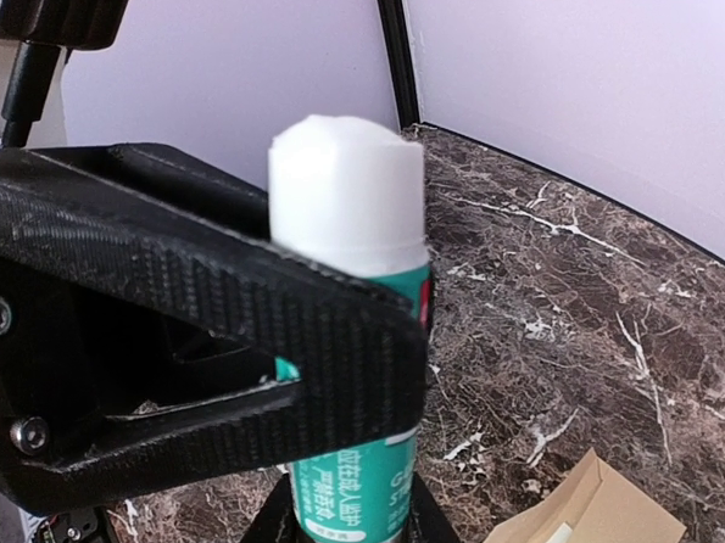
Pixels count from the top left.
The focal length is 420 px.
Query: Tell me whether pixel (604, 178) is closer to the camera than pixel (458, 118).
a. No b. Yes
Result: b
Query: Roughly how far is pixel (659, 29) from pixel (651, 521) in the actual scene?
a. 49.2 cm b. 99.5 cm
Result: a
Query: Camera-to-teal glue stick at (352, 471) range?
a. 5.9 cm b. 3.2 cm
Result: a
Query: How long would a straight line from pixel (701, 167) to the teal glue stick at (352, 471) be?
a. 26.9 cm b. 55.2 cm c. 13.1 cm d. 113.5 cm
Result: b
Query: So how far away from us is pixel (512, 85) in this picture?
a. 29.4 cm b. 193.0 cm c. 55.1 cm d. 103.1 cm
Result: c
